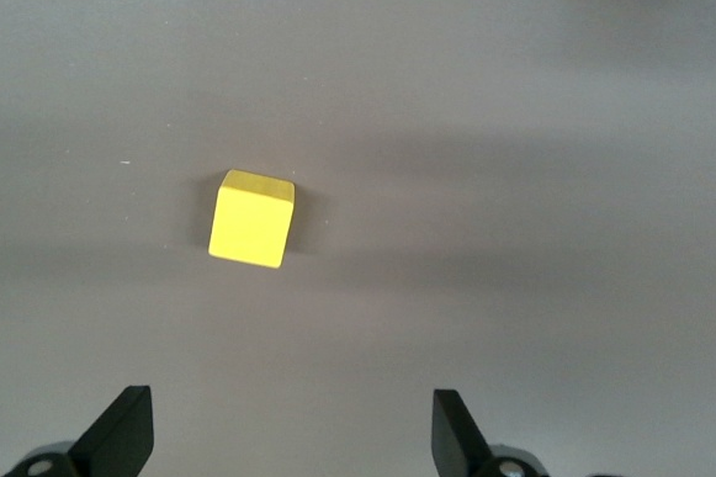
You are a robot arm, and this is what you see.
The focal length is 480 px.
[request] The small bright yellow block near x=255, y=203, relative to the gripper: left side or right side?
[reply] left
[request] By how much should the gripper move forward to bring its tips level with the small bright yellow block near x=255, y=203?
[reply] 15.2 centimetres
